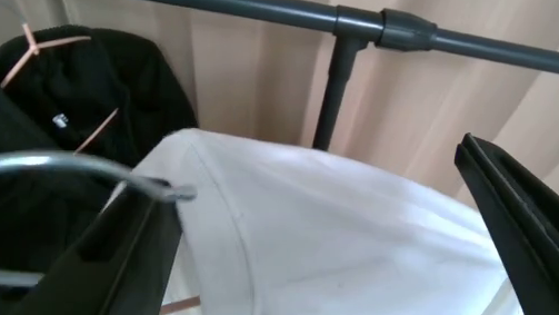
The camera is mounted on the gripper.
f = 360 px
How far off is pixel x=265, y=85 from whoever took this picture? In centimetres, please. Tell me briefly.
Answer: From the lens, pixel x=265, y=85 is about 66.4 cm away.
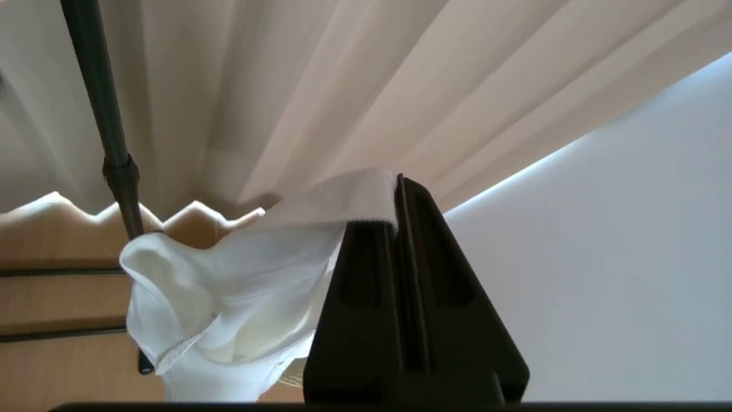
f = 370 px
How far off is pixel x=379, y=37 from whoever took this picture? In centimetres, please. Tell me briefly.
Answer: From the lens, pixel x=379, y=37 is about 59.5 cm away.
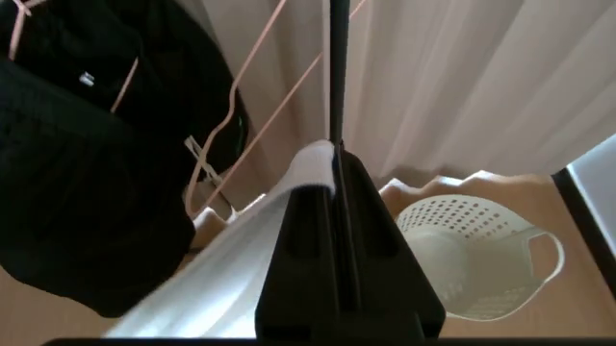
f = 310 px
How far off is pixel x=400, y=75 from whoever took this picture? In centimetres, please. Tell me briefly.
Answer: From the lens, pixel x=400, y=75 is about 74.9 cm away.
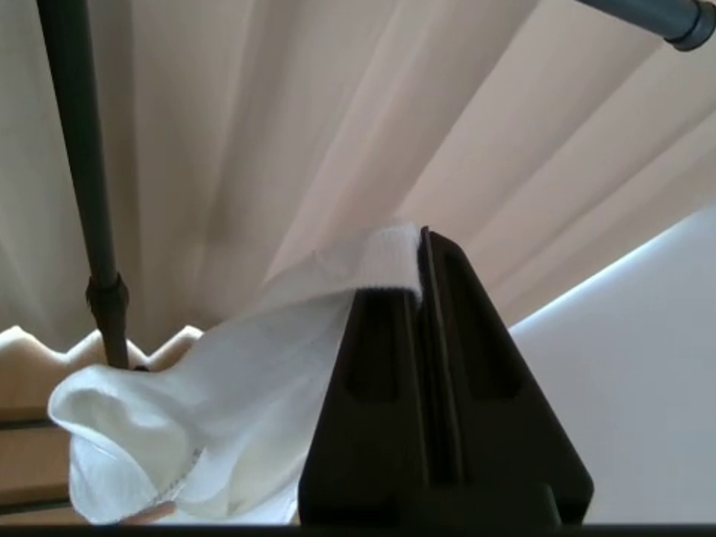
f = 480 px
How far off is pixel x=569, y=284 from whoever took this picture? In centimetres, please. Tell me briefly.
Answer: From the lens, pixel x=569, y=284 is about 109.8 cm away.
